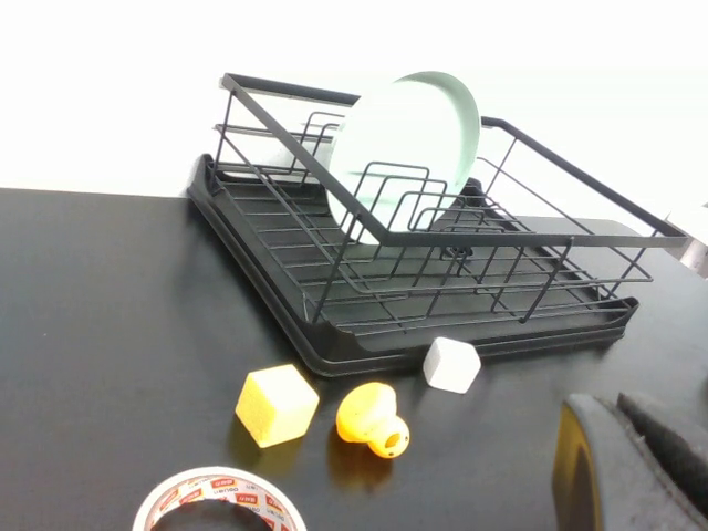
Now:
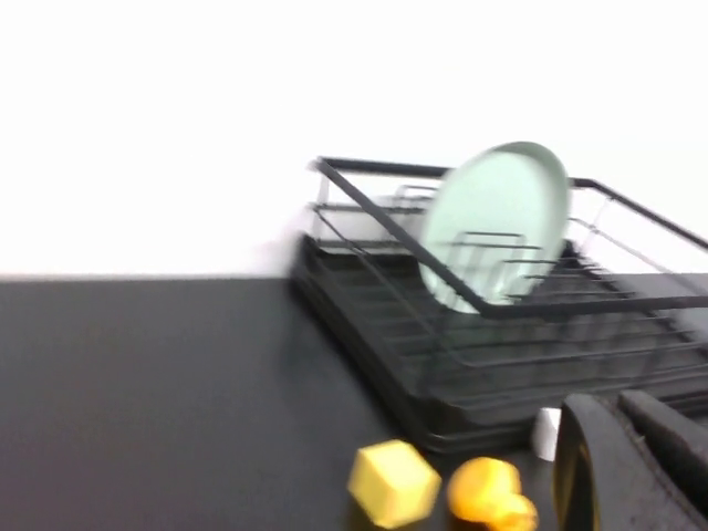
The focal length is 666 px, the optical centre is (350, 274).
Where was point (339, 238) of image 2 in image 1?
[242, 161]
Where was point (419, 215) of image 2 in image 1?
[328, 143]
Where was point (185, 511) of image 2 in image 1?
[56, 431]
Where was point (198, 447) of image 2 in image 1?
[75, 367]
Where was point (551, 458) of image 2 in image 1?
[440, 386]
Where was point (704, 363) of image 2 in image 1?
[590, 301]
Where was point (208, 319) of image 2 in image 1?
[95, 236]
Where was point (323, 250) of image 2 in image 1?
[225, 173]
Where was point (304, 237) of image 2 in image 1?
[206, 158]
